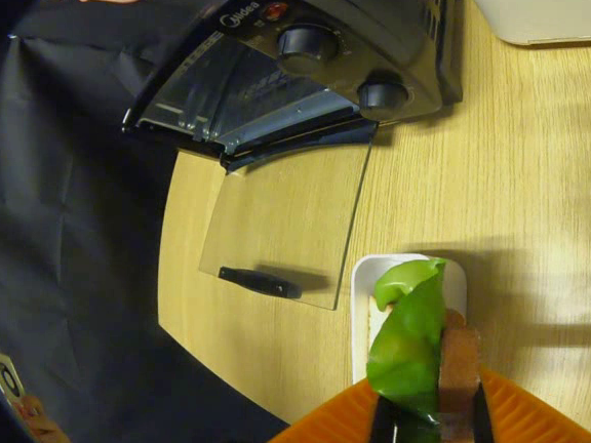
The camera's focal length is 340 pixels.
- Tell me the distance between the camera and the spot at pixel [532, 32].
- 17 cm
- Who is nearer to the camera, the food at [423, 368] or the toaster oven at [306, 50]?
- the food
- Quick one: the spot at pixel [330, 218] nearer the lens than the spot at pixel [507, 348]? Answer yes or no.
- no
